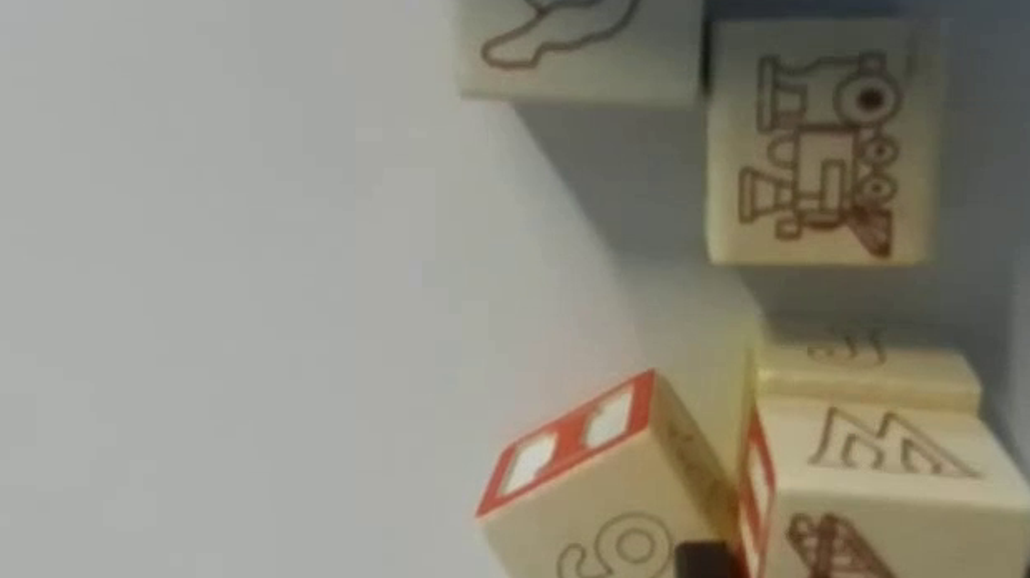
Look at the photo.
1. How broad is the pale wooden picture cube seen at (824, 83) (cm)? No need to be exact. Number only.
3
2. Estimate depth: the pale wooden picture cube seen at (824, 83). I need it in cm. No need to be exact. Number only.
15
